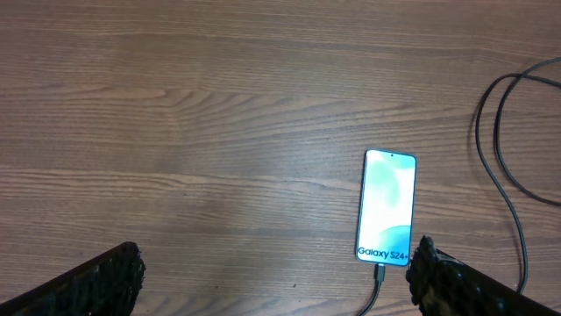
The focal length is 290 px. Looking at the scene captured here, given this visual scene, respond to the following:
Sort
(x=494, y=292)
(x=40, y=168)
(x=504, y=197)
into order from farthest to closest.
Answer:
1. (x=504, y=197)
2. (x=40, y=168)
3. (x=494, y=292)

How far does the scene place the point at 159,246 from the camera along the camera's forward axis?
379 millimetres

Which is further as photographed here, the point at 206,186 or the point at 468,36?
the point at 468,36

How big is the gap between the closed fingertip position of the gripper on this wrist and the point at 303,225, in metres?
0.31

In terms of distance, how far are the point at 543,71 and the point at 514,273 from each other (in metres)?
0.33

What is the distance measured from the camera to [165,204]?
1.274 feet

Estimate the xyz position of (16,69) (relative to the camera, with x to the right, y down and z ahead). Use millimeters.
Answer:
(-379, -127, 403)

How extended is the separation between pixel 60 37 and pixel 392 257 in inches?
22.54

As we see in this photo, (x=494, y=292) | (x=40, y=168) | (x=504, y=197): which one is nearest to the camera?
(x=494, y=292)

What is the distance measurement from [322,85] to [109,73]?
314 mm

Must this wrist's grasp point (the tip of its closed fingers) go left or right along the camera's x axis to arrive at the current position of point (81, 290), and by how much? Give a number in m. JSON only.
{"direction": "left", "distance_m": 0.047}

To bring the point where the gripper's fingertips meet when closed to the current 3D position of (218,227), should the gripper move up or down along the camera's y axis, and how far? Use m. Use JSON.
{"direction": "down", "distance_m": 0.061}

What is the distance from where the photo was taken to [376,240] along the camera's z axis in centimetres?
39.3

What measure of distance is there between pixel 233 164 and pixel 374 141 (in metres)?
0.21

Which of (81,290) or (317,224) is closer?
(81,290)

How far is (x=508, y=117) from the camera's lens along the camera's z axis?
17.56 inches

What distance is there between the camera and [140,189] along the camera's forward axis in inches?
15.33

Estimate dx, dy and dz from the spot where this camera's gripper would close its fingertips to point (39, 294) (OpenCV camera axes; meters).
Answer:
(-0.051, -0.005, -0.035)

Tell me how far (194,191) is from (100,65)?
233 mm

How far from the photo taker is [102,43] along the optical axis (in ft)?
1.37

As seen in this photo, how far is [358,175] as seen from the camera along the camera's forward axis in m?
0.41

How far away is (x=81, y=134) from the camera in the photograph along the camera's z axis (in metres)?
0.40

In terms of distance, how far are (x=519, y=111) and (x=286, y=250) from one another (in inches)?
16.82

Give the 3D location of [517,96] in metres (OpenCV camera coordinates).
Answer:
(0.380, -0.099, 0.453)

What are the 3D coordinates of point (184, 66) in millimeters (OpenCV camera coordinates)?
(-143, -136, 421)

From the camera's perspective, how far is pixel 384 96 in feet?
1.43

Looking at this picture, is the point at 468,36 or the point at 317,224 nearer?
the point at 317,224
